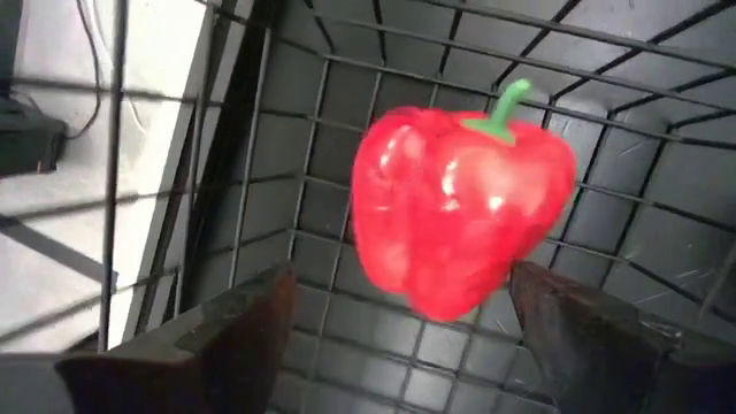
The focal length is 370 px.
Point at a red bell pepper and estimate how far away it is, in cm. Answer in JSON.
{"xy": [460, 196], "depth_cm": 9.9}
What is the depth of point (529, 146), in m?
0.103
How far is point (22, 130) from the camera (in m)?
0.172
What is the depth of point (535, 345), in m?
0.093
